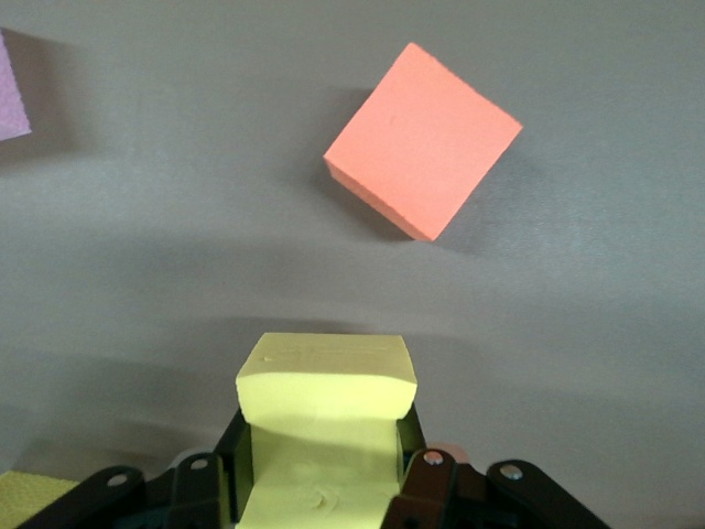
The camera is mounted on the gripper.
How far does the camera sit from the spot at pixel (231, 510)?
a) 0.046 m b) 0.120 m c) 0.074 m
b)
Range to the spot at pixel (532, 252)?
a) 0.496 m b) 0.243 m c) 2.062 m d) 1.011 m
b)
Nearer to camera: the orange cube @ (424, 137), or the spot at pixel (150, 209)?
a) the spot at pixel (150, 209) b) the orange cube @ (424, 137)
b)
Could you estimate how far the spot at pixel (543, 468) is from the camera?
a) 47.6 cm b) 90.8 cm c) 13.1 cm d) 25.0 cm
d)
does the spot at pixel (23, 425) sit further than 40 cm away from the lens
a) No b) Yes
a)
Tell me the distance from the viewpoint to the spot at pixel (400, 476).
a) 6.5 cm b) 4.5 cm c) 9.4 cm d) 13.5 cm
d)
